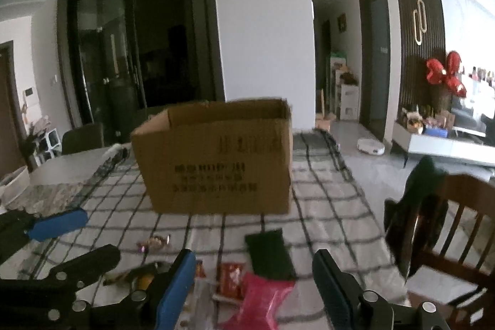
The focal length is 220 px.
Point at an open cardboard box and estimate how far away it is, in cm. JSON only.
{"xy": [217, 158], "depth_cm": 28.3}
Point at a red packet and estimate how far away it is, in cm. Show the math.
Pixel: (230, 279)
Edge pixels: (217, 279), (242, 282)
Size in pixels = sqrt((242 - 217)**2 + (282 - 279)**2) = 25 px
Actual size ~ 2.7 cm
Distance from the camera = focal length * actual size / size in pixels = 220 * 2.7 / 25 = 23.8 cm
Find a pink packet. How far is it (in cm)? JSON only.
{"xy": [259, 307], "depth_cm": 18.7}
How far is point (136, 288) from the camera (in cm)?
22.5
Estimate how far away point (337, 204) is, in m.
0.344
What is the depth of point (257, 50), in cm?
115.0
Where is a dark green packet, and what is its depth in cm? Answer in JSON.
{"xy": [270, 257], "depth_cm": 25.7}
